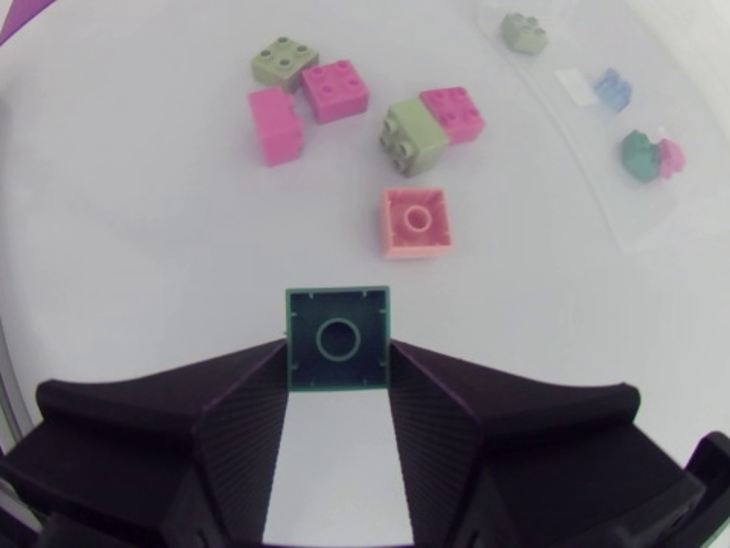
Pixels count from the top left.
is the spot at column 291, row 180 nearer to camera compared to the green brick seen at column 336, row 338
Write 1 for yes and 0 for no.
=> 0
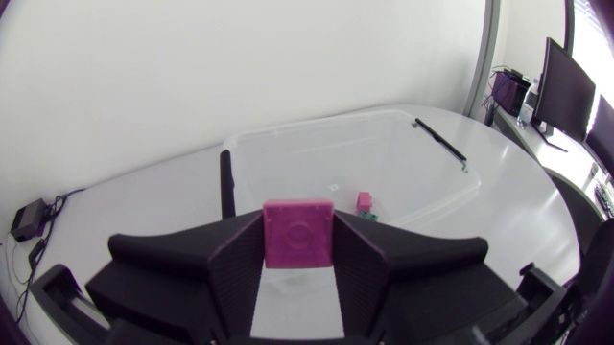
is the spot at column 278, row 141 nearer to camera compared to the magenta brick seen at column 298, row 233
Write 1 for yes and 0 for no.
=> 0
